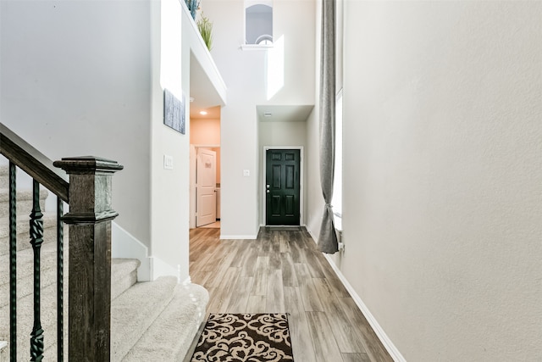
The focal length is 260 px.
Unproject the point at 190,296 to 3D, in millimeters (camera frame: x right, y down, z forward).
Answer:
(-641, 923, 2109)

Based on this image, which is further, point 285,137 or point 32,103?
point 285,137

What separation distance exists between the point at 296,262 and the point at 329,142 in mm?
1619

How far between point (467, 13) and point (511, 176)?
657mm

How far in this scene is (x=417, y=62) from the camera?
54.5 inches

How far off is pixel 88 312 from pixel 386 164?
173 centimetres

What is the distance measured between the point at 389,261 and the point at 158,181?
1.75 meters

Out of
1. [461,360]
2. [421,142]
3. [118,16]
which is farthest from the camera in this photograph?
[118,16]

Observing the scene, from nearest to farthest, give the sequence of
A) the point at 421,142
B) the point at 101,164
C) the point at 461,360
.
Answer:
the point at 101,164 < the point at 461,360 < the point at 421,142

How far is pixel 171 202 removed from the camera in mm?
2285

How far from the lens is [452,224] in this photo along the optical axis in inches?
43.0

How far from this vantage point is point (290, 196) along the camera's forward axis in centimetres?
616

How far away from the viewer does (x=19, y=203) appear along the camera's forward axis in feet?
5.93

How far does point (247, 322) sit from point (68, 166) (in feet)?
5.54

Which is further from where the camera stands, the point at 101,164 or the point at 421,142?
the point at 421,142

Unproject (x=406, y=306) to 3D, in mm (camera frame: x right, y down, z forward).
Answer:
(751, 692, 1454)

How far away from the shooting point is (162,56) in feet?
6.89

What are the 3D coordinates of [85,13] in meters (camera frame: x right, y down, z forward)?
(-1.42, -1.27, 2.01)

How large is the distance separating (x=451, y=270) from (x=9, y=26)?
336 centimetres

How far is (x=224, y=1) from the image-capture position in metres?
4.82

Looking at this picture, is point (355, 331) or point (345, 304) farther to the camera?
point (345, 304)

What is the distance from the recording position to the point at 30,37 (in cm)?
206

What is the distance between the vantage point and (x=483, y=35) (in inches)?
37.0
